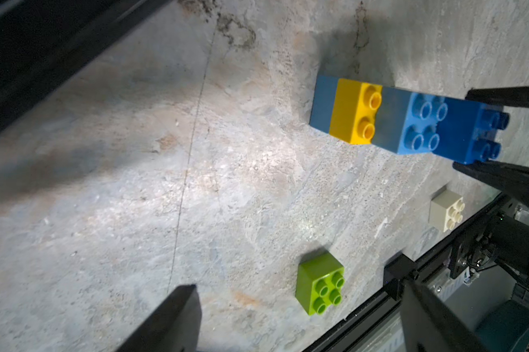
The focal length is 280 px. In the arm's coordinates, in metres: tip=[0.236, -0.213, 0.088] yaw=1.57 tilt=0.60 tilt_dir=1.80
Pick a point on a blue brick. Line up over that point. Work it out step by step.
Blue brick: at (409, 115)
Going straight down, the gripper lands at: (221, 193)
Offset right in the image ≈ 0.084 m
Offset up in the image ≈ 0.043 m
Image right, in the arm's axes = (cos(yaw), sin(yaw)) = (cos(1.57), sin(1.57)) = (0.001, 1.000)
Image up, in the arm's axes = (-sin(yaw), cos(yaw)) = (-1.000, 0.001)
Move = offset right × image right + offset up × image up = 0.084 × (0.001, 1.000) + 0.043 × (-1.000, 0.001) = (-0.043, 0.084) m
Goal = tip + move = (0.236, -0.213) + (-0.043, 0.084) = (0.193, -0.129) m
Length of the move = √((-0.043)² + 0.084²) = 0.094 m
Lined up before the move (within 0.02 m)? 0.094 ≥ 0.02, so no
